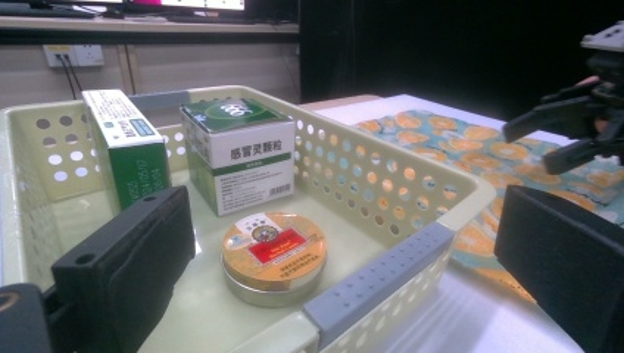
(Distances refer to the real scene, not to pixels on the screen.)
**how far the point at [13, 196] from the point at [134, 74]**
144.3 centimetres

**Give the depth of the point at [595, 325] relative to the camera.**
6.2 centimetres

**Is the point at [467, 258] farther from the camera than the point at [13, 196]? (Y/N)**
Y

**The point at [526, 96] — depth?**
73.8 centimetres

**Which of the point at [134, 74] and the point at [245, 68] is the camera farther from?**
the point at [245, 68]

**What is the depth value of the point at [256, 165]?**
27.2 centimetres

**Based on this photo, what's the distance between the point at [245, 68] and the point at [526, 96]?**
132.8 centimetres

